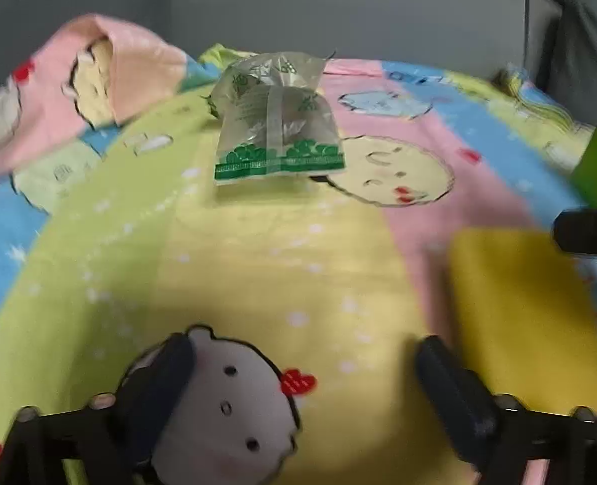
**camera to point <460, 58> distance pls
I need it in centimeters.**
I'd say 46.3 cm.

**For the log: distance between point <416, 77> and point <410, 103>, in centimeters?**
15.3 cm

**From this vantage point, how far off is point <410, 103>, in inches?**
Point <410, 103> sits about 12.7 in away.

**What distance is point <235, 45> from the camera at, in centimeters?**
Estimated at 45.1 cm.

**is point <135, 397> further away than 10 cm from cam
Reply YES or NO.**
NO

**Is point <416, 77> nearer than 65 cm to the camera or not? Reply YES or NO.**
YES

